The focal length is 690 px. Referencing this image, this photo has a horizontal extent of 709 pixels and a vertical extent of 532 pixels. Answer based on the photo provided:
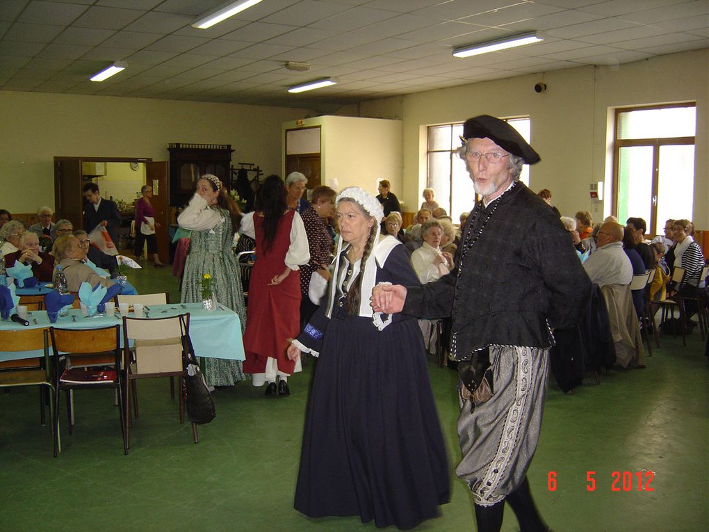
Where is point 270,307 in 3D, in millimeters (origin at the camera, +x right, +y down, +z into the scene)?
(-641, 319, 5262)

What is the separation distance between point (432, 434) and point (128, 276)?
31.9 feet

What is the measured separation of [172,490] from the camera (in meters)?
3.65

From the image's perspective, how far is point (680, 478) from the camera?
12.4 ft

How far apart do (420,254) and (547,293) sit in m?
3.90

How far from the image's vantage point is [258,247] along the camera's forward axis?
530 centimetres

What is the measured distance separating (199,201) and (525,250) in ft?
11.5

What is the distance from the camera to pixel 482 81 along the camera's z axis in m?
12.2

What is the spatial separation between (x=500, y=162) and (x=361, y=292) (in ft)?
3.29

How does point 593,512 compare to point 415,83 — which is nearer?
point 593,512

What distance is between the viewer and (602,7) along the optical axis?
699 centimetres

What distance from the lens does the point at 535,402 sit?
7.69 feet

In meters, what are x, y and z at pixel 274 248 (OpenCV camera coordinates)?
(-0.61, -0.13, 5.22)

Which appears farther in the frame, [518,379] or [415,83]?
[415,83]

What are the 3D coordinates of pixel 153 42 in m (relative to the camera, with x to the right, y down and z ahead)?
(-2.59, -2.88, 8.86)

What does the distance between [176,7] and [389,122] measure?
7837mm

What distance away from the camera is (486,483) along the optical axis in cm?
233

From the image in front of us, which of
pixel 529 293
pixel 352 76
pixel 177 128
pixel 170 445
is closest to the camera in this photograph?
pixel 529 293

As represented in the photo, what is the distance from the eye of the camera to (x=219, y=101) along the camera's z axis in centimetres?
1566

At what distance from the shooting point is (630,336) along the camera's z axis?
6.18 meters

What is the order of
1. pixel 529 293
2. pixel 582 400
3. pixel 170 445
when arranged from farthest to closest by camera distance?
pixel 582 400 → pixel 170 445 → pixel 529 293

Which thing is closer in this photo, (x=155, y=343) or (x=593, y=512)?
(x=593, y=512)

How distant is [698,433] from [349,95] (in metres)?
11.3
